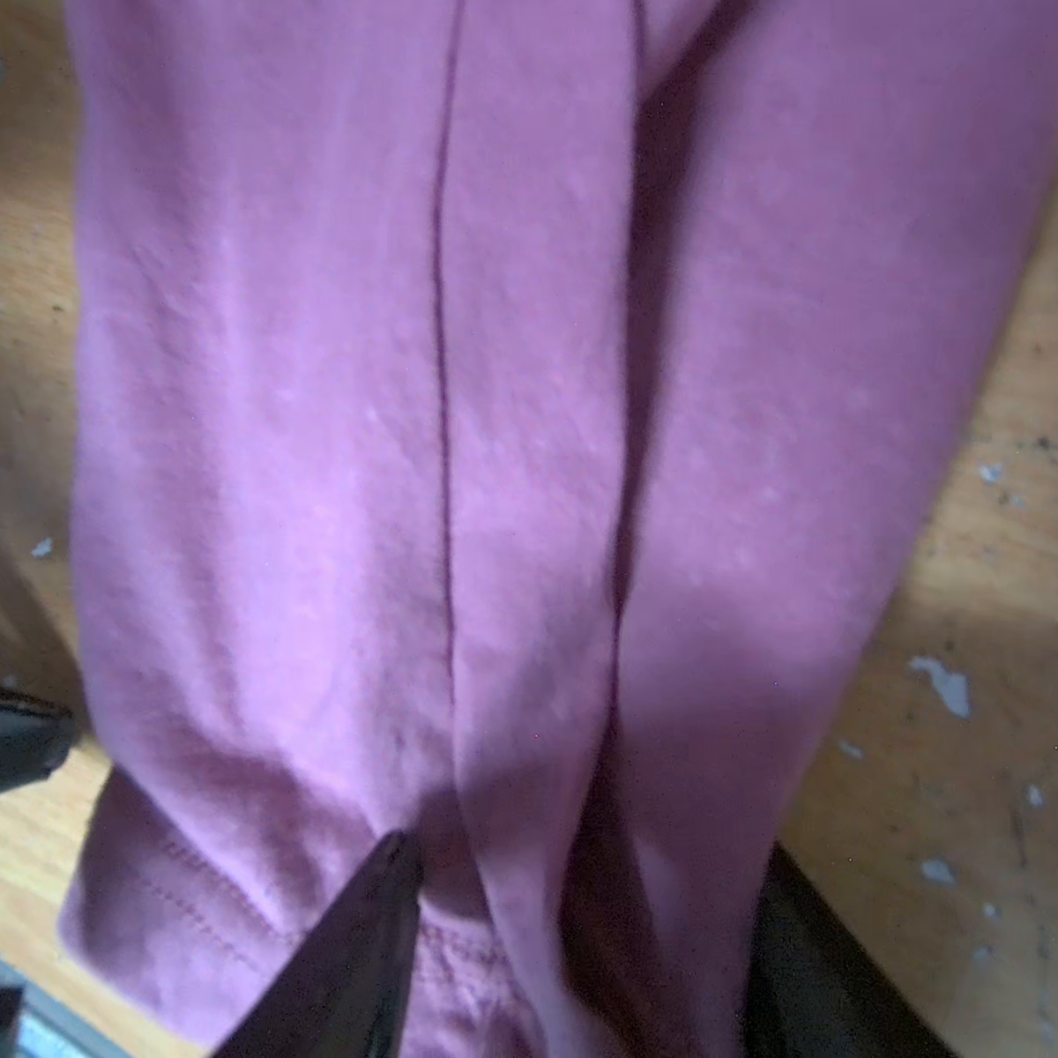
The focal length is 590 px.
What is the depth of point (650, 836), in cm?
8.9
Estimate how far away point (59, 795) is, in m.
0.143
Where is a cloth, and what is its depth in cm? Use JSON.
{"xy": [550, 288], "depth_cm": 7.9}
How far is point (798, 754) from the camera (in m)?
0.087
